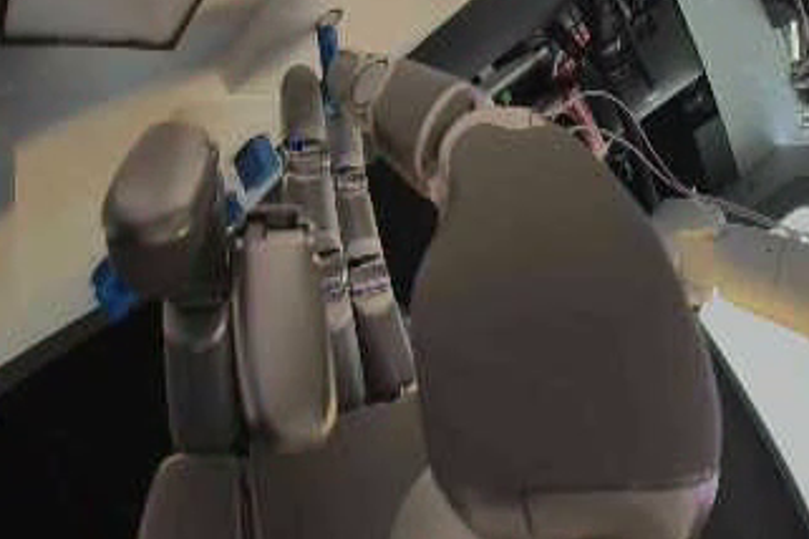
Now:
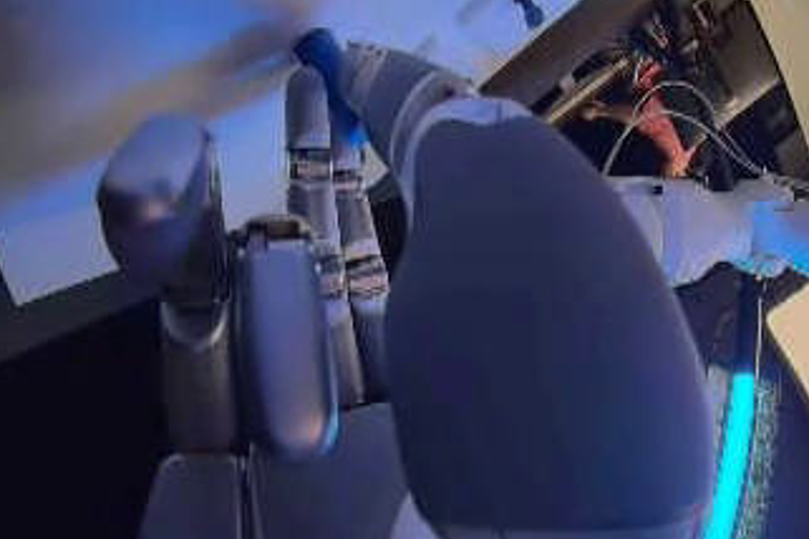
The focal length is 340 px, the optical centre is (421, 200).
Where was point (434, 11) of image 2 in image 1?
[155, 81]
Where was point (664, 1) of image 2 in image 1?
out of view
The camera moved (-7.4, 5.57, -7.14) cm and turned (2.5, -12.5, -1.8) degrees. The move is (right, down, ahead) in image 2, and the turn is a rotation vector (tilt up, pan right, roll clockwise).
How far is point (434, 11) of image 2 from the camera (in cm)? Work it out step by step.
In image 1: (155, 81)
Lens distortion: too large to triangulate
Depth by eye ~ 18.1 cm
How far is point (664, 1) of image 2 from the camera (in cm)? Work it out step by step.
In image 1: out of view, so can't triangulate
Depth by eye ~ 52.2 cm
